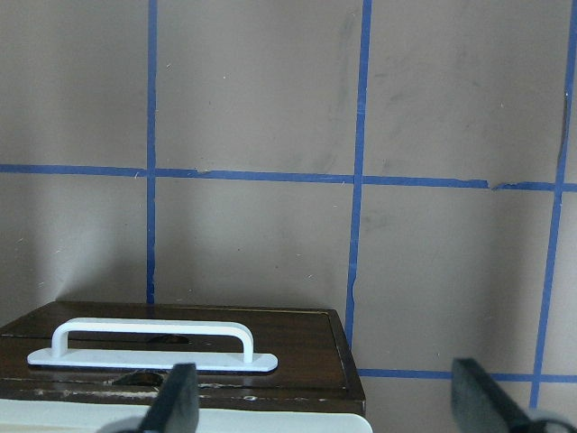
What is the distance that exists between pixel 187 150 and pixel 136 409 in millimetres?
288

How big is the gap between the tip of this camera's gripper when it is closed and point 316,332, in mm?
285

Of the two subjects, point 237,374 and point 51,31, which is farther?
point 51,31

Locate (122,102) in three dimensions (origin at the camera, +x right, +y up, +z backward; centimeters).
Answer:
(-20.0, 13.0, -48.5)

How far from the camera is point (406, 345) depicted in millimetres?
516

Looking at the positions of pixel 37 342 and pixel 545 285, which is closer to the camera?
pixel 37 342

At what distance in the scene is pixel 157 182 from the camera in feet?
1.625

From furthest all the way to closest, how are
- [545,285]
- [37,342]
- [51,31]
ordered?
[545,285] → [51,31] → [37,342]

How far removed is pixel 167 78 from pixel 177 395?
43.2cm

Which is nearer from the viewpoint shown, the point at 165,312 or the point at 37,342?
the point at 37,342

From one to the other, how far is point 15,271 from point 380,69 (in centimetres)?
50.0

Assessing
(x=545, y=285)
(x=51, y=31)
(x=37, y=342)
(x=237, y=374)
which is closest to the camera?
(x=237, y=374)

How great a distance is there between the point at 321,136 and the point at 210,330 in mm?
255

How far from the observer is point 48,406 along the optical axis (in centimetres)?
29.9

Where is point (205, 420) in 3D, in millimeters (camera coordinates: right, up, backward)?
(-62, -145, -291)

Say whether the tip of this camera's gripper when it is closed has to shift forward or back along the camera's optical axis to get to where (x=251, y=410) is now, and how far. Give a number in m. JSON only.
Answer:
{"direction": "forward", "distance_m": 0.142}

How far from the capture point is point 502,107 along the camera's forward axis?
1.590ft

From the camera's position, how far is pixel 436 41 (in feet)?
1.564

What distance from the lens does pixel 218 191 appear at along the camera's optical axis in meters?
0.496

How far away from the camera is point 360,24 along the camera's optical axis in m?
0.475

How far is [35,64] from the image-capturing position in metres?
0.480

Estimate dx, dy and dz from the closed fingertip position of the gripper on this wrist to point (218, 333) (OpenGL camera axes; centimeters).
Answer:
(-7.4, -4.1, -19.3)

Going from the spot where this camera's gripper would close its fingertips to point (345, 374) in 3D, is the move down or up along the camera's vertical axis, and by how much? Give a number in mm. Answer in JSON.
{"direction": "down", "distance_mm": 73}

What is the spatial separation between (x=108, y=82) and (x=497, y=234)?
0.493 m

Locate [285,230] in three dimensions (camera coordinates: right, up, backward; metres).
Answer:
(-0.010, -0.020, -0.501)

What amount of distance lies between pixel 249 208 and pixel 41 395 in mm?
273

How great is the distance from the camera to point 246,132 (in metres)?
0.489
